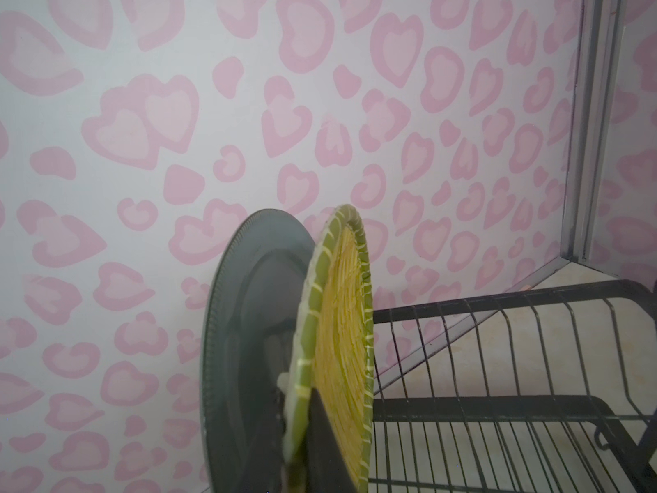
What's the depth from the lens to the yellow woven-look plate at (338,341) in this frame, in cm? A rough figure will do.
18 cm

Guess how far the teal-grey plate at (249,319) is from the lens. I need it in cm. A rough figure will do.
16 cm

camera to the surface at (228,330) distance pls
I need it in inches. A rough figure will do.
5 in

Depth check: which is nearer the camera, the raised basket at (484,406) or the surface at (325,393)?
the surface at (325,393)

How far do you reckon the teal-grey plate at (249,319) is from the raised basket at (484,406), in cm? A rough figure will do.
37 cm

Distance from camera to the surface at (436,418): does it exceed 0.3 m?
yes

